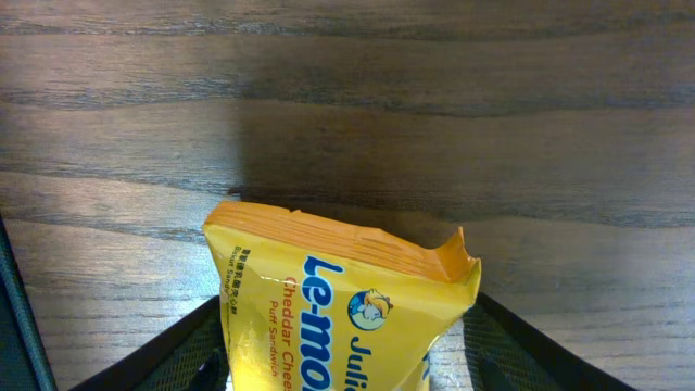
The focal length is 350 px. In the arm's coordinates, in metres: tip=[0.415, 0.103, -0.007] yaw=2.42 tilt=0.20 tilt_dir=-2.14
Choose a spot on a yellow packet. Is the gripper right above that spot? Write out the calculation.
Yellow packet: pixel (343, 299)
Going straight down, the gripper lands at: (343, 323)
Error right in the image ≈ 0.000 m
Error up in the image ≈ 0.018 m
Image right, in the arm's axes = (cos(yaw), sin(yaw)) = (cos(2.42), sin(2.42)) = (-0.751, 0.661)
Image up, in the arm's axes = (-sin(yaw), cos(yaw)) = (-0.661, -0.751)
Move = error right · image right + error up · image up = 0.000 · (-0.751, 0.661) + 0.018 · (-0.661, -0.751) = (-0.012, -0.014) m
Goal = tip + move = (0.415, 0.103) + (-0.012, -0.014) = (0.403, 0.089) m
Length of the move = √((-0.012)² + (-0.014)²) = 0.018 m
Lined up (within 0.02 m)? 0.018 < 0.02, so yes
